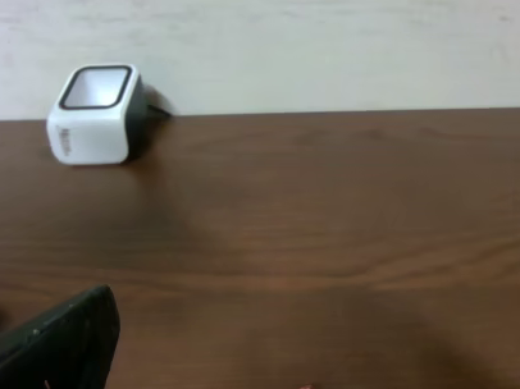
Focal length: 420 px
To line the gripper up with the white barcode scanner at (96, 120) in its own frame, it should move 250 mm to the left and 69 mm down.
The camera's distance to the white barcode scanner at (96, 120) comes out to 456 mm.
